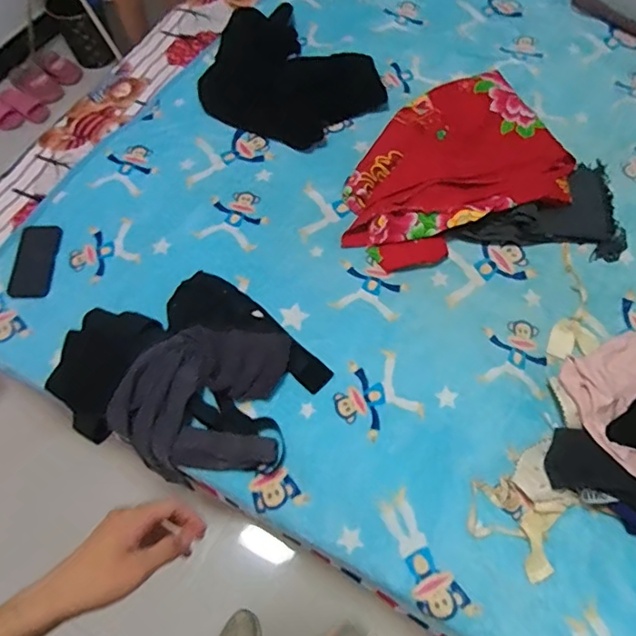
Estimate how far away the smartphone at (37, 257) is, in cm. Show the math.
Edge pixels: (42, 225), (26, 299)
True size across the view ≈ 15.5 cm
Size in pixels = sqrt((42 - 26)^2 + (299 - 225)^2) = 76 px
Focal length ≈ 510 px
Distance = focal length * true size / size in pixels = 510 * 15.5 / 76 = 104.0 cm
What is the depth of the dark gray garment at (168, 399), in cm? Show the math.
Edge pixels: (114, 390), (275, 390)
True size across the view ≈ 27.7 cm
Size in pixels = 275 - 114 = 161 px
Distance = focal length * true size / size in pixels = 510 * 27.7 / 161 = 87.7 cm
